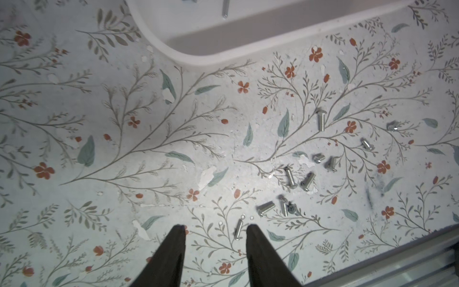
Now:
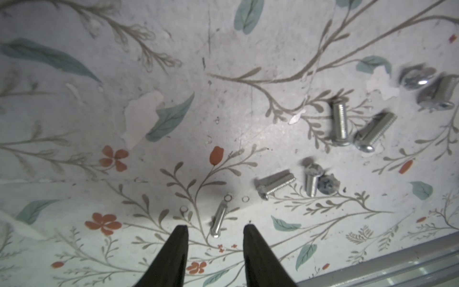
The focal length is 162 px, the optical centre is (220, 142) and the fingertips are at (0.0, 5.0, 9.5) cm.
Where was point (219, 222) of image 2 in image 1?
[238, 233]
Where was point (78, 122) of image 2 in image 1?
[182, 179]
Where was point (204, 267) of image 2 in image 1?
[229, 268]
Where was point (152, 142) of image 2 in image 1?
[209, 187]
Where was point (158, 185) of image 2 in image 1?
[209, 209]
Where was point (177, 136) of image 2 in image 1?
[220, 184]
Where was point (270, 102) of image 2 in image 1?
[258, 169]
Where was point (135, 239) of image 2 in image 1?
[193, 242]
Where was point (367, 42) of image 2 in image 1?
[293, 146]
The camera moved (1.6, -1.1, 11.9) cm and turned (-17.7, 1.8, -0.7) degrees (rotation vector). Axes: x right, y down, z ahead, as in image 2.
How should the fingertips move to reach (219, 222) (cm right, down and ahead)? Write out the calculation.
Match in image 1: (238, 233)
Lens distortion: small, but non-square pixels can throw off triangulation
Estimated depth ~ 10.9 cm
Right of the camera ~ 0.0 cm
Down from the camera ~ 5.0 cm
From the fingertips = (right, down, depth) - fingertips = (0.0, 5.0, 10.9) - (0.0, 5.0, 9.5) = (0.0, 0.0, 1.4) cm
Between the fingers? maybe
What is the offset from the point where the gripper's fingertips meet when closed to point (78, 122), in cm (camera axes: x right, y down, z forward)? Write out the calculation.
Match in image 1: (182, 179)
Lens distortion: small
Corrected for the turn = (182, 179) rotated by (17.7, -1.8, 0.7) degrees = (177, 128)
Parallax in x = 177 - 78 = 99 px
Pixels from centre = 177 - 220 = -43 px
Depth = (focal length * move right - pixels from centre * move ahead) / parallax = (162 * 1.6 - (-43) * 11.9) / 99 = (259.2 - (-511.7)) / 99 = 770.9 / 99 = 7.8 cm
Right of the camera = (x - centre x) * depth / focal length = (78 - 220) * 7.8 / 162 = -6.8 cm
Down from the camera = (y - centre y) * depth / focal length = (122 - 142) * 7.8 / 162 = -1.0 cm
From the fingertips = (right, down, depth) - fingertips = (-6.8, -1.0, 7.8) - (0.0, 5.0, 9.5) = (-6.8, -6.0, -1.7) cm
Between the fingers? no
